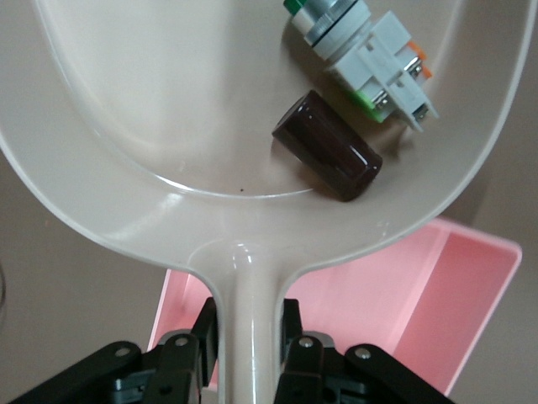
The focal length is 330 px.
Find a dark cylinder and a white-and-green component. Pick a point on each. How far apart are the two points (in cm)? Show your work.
Dark cylinder: pixel (327, 156), depth ≈ 17.0 cm
White-and-green component: pixel (366, 52), depth ≈ 15.6 cm
Offset in the image plane ≈ 5.1 cm
Depth offset = 17.0 - 15.6 = 1.4 cm
Total distance = sqrt(offset in the image plane^2 + depth offset^2) = sqrt(5.1^2 + 1.4^2) = 5.3 cm
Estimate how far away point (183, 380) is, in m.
0.089
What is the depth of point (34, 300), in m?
0.424
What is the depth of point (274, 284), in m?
0.146
